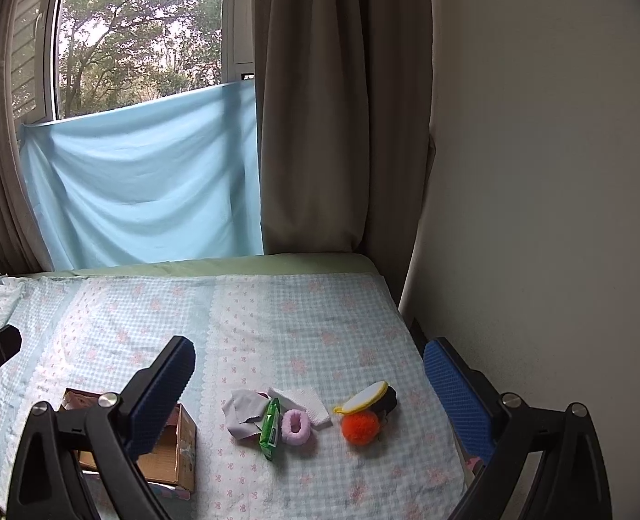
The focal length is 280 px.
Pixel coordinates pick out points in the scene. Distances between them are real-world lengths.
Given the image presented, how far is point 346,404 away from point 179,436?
0.344 metres

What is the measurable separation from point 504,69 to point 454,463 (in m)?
0.854

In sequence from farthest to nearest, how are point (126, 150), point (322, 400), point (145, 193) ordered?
point (145, 193), point (126, 150), point (322, 400)

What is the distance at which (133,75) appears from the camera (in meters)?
0.758

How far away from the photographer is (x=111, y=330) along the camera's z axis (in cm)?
67.2

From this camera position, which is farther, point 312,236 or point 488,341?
point 312,236

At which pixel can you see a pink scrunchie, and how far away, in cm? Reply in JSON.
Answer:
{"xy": [295, 426], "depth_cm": 48.5}

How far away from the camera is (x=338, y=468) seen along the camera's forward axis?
435 mm

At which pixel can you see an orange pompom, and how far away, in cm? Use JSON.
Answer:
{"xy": [360, 426], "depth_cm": 46.2}

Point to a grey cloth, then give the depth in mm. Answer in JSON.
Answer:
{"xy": [240, 413], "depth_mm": 496}

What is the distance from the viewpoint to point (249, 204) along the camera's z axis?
1150 mm

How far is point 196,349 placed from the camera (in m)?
0.664

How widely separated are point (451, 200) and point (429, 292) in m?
0.333

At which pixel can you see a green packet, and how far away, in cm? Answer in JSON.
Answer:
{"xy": [271, 422], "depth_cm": 46.2}

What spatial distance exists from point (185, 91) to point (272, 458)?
1.202 metres

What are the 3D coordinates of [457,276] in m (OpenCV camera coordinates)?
(0.403, 0.049, 0.753)

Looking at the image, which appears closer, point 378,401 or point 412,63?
point 378,401

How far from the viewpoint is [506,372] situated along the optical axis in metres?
0.524

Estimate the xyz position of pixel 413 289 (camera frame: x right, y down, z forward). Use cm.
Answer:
(36.2, 11.5, 104.8)

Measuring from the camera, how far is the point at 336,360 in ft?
2.166

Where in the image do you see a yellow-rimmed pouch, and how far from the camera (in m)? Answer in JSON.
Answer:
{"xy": [364, 397], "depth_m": 0.514}

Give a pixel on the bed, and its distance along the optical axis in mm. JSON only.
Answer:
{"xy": [307, 315], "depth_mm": 784}

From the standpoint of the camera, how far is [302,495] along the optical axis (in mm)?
385
